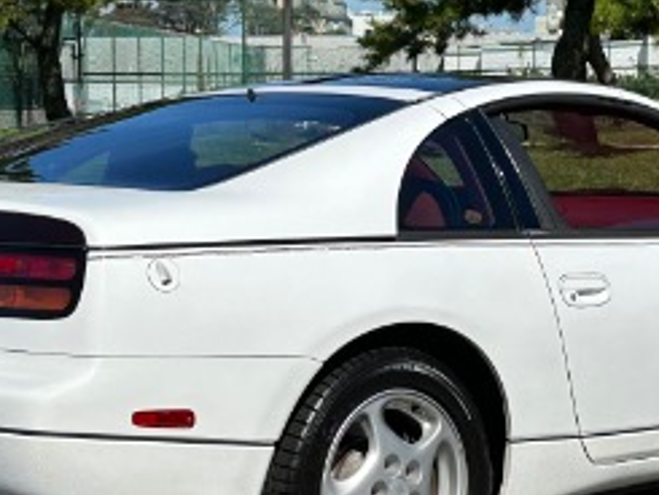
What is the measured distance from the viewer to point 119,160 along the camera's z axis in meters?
6.05

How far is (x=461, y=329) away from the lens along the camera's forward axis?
568 cm

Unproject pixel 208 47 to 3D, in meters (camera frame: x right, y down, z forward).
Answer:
(-2.73, -4.52, 48.62)

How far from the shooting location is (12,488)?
5.09 meters

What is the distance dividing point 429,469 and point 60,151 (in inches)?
58.6

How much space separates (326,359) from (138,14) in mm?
59177

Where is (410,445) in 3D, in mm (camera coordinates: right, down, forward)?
(213, 522, 5646)

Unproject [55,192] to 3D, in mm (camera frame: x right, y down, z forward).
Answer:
(-713, -143, 5592)

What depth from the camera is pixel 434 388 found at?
561 centimetres

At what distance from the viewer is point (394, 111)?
6.04 m

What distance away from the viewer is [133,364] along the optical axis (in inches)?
202

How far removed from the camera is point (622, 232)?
6.26m

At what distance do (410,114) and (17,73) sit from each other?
140ft

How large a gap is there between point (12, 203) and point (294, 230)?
71 cm

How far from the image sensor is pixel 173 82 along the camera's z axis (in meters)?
49.0

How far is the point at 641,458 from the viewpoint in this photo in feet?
20.4

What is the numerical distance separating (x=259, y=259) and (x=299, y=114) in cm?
92
